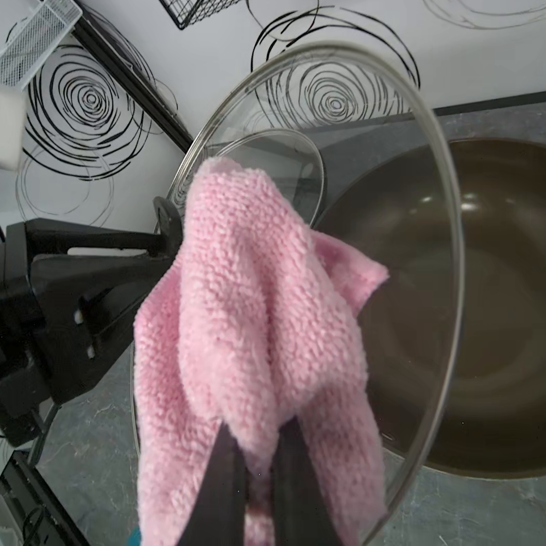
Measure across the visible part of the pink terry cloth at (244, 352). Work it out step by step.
True size ≈ 6.4 cm
Edge pixels: (135, 351), (364, 355)
Apparent size = sqrt((364 - 135)^2 + (355 - 351)^2) = 229 px
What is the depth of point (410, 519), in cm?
31.9
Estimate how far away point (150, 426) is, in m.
0.093
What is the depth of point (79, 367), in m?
0.169
